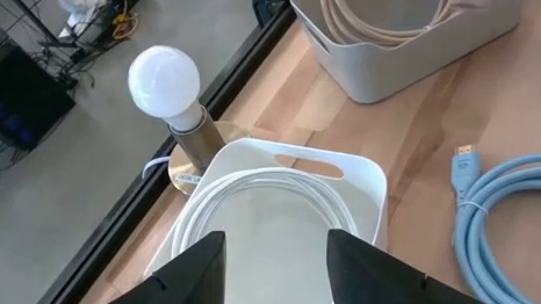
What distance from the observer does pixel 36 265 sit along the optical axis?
164.1 cm

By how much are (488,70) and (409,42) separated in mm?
85

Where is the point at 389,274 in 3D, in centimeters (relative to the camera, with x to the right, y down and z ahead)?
(2.4, 2.5, 7.6)

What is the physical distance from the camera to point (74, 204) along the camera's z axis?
1.808 metres

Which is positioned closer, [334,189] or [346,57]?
[334,189]

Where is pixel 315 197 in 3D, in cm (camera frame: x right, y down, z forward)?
(3.3, 3.5, 28.3)

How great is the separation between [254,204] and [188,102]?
10.7 cm

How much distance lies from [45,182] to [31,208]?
0.535 feet

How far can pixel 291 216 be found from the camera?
0.332 m

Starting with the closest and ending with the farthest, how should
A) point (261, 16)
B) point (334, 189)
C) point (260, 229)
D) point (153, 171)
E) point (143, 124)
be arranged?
point (334, 189), point (260, 229), point (153, 171), point (261, 16), point (143, 124)

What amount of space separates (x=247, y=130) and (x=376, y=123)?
132mm

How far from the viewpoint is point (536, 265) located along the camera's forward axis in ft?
0.829

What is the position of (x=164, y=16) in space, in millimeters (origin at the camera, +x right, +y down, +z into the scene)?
(-750, -946, 2649)

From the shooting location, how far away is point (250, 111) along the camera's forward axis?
0.448m

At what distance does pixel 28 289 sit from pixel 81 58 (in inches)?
68.08

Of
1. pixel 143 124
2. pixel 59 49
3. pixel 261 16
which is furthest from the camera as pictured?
pixel 59 49

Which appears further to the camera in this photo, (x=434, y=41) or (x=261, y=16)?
(x=261, y=16)

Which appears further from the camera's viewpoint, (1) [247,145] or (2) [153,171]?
(2) [153,171]

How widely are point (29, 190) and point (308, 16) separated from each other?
7.088 ft

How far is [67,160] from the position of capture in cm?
206.0

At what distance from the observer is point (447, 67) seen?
1.257ft

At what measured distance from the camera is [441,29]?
0.345 meters

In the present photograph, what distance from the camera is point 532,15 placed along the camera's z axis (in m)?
0.384
